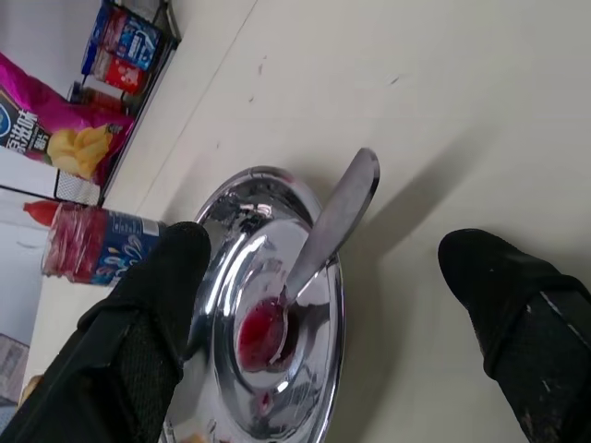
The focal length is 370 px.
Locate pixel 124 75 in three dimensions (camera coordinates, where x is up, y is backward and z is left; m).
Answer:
(0.199, -0.488, 0.227)

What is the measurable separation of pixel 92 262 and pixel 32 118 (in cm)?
31.8

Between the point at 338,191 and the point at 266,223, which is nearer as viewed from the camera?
the point at 338,191

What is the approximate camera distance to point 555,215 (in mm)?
87

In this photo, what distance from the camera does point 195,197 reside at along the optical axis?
27.6 cm

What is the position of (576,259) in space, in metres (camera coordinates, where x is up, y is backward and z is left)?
(-0.008, -0.081, -0.064)

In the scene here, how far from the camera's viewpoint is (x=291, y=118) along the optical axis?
197 mm

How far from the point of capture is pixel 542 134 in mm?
94

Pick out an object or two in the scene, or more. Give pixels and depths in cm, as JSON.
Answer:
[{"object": "silvery spoon", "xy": [314, 251], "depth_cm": 10.7}]

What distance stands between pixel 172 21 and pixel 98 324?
0.54 meters

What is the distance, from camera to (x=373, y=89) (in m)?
0.15

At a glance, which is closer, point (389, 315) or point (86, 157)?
point (389, 315)

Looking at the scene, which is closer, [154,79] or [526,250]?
[526,250]

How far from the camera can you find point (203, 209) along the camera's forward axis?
0.21 metres

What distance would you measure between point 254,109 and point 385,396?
7.32 inches

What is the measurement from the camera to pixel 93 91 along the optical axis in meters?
0.54

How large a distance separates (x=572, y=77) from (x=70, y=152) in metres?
0.55

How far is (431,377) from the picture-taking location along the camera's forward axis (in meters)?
0.10
